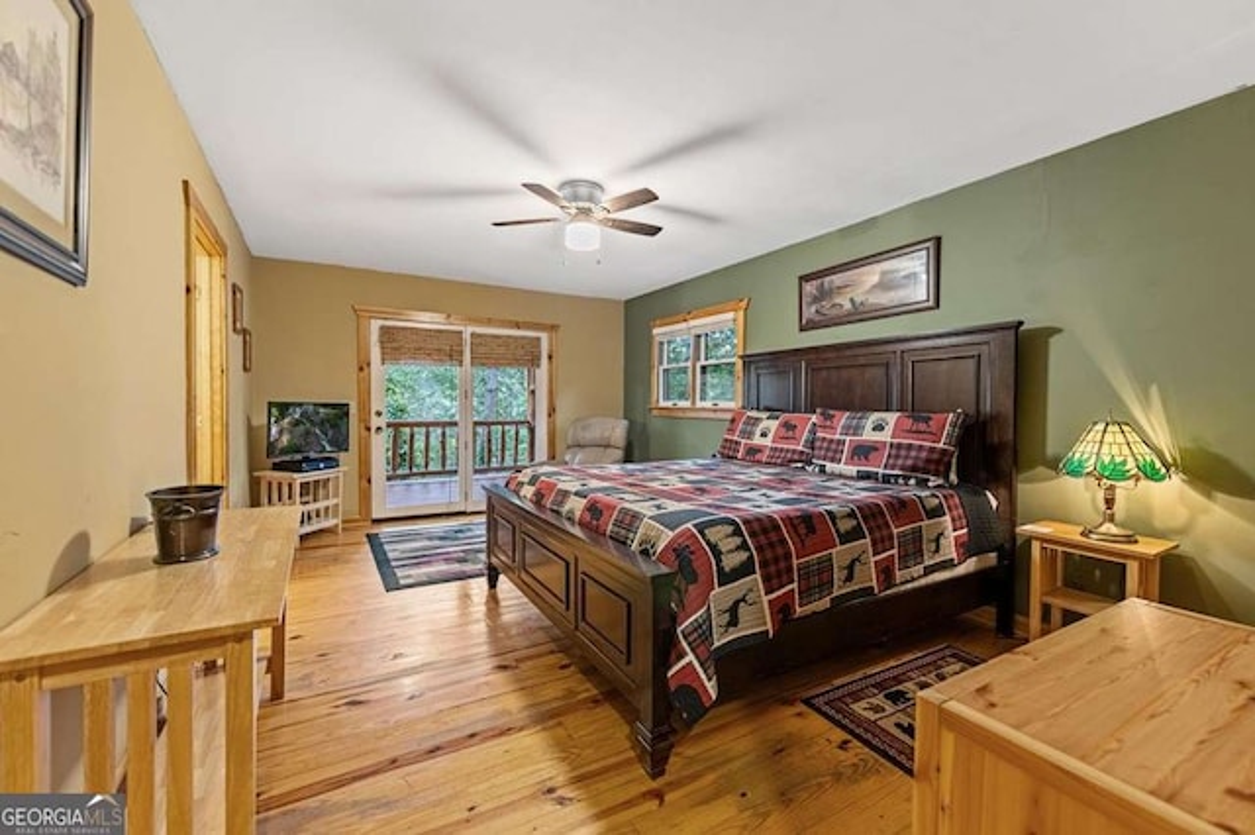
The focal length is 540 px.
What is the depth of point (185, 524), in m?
1.407
